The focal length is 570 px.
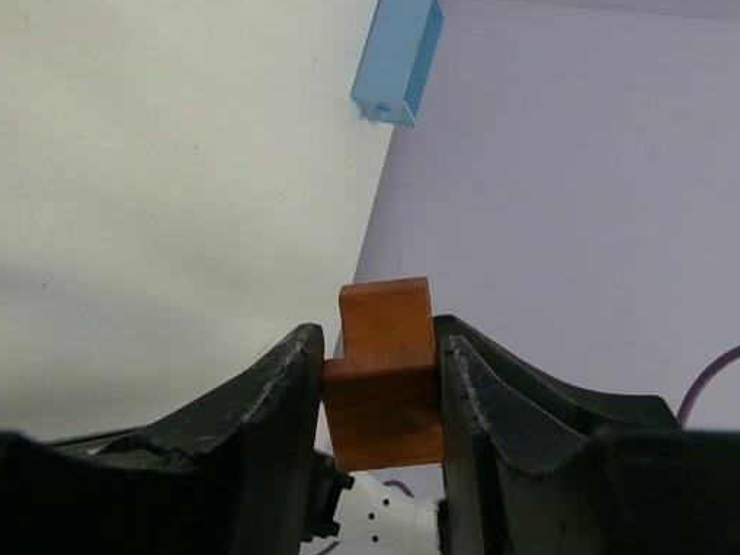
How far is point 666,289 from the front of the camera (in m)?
0.788

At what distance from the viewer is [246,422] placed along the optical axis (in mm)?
84

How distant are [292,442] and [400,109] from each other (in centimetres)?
67.4

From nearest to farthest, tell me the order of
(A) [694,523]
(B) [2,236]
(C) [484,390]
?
(A) [694,523], (C) [484,390], (B) [2,236]

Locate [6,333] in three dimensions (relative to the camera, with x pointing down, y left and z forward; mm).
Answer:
(35, 227, 367)

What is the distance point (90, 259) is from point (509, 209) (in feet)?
2.041

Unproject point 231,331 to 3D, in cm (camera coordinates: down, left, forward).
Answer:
(5.7, 14.4, 60.8)

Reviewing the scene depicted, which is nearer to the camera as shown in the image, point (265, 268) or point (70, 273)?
point (70, 273)

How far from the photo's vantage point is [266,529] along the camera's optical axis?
89 millimetres

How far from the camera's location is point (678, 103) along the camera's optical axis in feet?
2.670

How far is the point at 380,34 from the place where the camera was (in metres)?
0.731

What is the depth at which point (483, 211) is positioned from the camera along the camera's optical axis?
2.895 ft

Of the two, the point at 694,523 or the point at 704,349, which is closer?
the point at 694,523

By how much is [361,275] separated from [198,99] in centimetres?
49.2

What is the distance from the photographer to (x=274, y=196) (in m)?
0.622

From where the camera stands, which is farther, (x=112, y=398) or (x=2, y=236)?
(x=112, y=398)

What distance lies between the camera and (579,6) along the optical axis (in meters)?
0.872

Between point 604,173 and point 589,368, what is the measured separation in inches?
11.42

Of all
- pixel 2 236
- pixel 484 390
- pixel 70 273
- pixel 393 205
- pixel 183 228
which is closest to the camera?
pixel 484 390

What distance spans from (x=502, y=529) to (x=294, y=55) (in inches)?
23.60

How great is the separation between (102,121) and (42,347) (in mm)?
158

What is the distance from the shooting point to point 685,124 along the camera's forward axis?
0.807 m

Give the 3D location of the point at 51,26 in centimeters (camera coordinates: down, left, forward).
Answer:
(-14.8, 18.8, 34.5)
